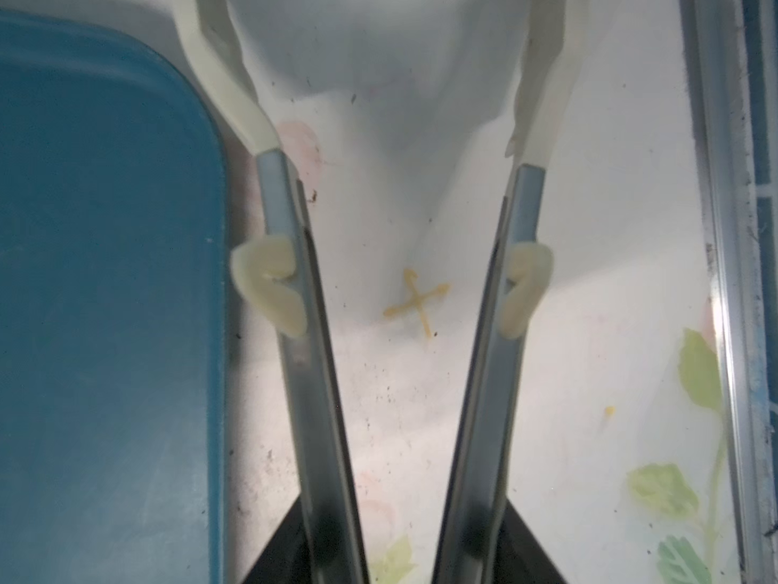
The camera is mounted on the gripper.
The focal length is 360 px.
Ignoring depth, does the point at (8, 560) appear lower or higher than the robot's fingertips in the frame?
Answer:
lower
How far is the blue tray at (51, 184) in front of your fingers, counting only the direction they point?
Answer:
54 mm
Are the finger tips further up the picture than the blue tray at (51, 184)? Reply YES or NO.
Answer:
NO
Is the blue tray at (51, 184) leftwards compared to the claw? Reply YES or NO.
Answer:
YES
